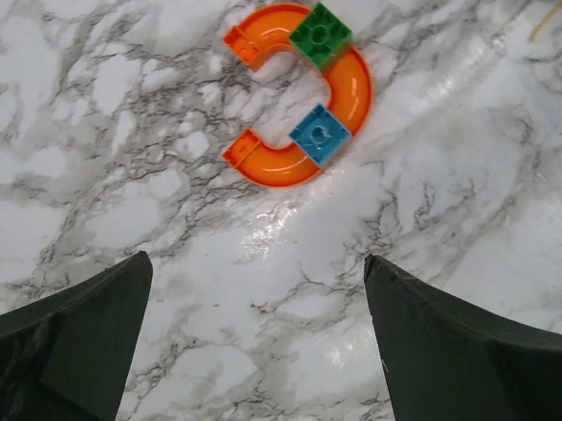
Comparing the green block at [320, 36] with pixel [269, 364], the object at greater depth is pixel [269, 364].
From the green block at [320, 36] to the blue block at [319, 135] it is seven centimetres.
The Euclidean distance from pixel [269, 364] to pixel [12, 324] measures twenty-seven centimetres.
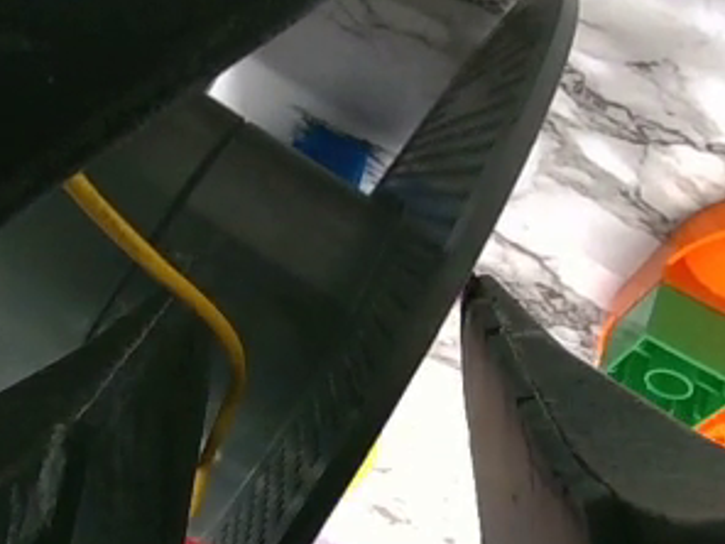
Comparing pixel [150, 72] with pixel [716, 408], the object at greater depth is pixel [716, 408].
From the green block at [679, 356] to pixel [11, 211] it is twenty-two centimetres.
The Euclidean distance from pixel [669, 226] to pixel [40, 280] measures eighteen centimetres.
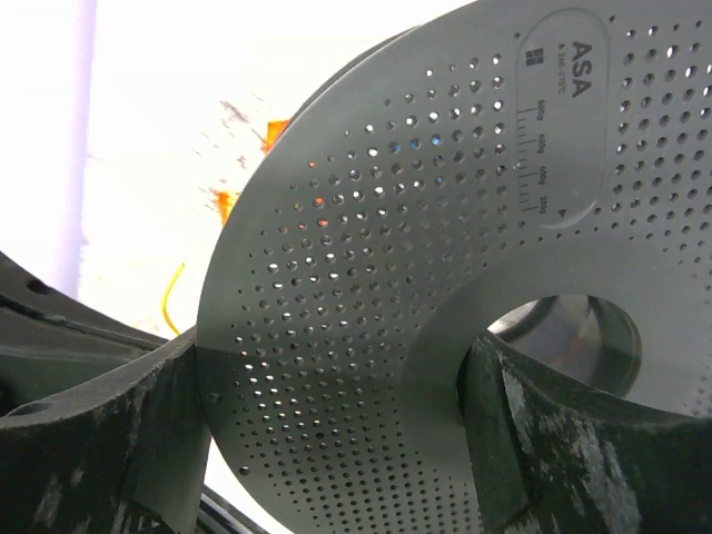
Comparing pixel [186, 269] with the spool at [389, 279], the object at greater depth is pixel [186, 269].
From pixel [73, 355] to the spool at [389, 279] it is twelve centimetres.
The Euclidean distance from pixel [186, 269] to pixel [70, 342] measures thirty-six centimetres.
